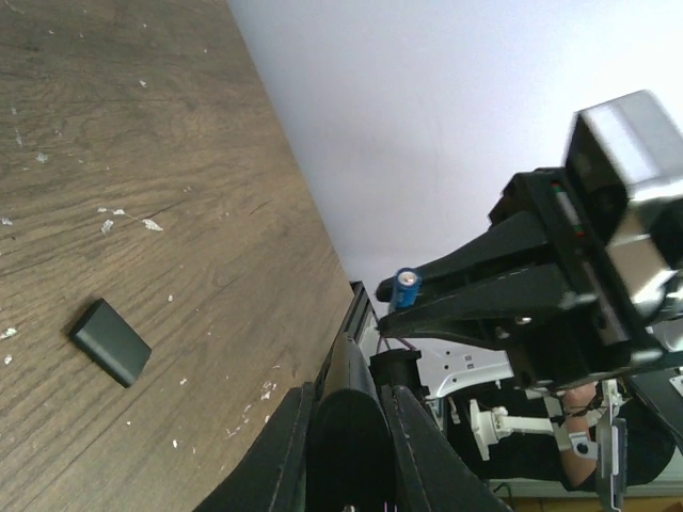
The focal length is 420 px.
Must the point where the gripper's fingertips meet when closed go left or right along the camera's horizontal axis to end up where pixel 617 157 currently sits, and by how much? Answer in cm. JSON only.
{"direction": "right", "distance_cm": 8.9}

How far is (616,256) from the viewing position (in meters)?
0.174

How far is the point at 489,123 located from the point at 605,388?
460 millimetres

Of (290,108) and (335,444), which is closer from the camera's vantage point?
(335,444)

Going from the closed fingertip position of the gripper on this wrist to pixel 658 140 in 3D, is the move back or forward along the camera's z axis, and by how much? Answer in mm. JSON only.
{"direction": "forward", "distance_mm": 39}

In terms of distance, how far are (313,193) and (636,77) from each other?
0.579 metres

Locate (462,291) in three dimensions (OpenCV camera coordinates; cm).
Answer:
(5.0, 1.4, 18.0)

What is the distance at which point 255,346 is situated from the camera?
19.39 inches

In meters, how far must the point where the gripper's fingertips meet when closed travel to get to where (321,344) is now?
0.566

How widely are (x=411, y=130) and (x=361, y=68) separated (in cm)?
14.0

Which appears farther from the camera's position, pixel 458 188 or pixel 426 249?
pixel 426 249

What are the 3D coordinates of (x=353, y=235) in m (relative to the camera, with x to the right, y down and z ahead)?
(0.016, -0.050, 0.858)

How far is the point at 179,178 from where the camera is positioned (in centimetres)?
45.5

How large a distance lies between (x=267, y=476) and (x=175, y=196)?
1.407 feet

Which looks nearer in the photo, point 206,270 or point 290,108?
point 206,270

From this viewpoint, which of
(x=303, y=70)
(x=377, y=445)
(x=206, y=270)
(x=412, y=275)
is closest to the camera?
(x=377, y=445)

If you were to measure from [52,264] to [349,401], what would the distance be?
0.996 feet

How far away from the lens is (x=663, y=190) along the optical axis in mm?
128

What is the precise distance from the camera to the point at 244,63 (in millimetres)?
689

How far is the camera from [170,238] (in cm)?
41.4

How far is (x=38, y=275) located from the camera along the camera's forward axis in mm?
287

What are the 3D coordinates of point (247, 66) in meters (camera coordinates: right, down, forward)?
(-0.165, -0.322, 0.694)

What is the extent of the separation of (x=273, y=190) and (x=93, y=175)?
320 mm

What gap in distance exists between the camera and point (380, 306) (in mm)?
915

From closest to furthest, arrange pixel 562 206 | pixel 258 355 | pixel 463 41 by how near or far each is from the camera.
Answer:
pixel 562 206, pixel 258 355, pixel 463 41

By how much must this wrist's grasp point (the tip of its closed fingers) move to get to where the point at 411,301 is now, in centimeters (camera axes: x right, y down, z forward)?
(2.8, -1.7, 8.6)

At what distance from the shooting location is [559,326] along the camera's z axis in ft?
0.630
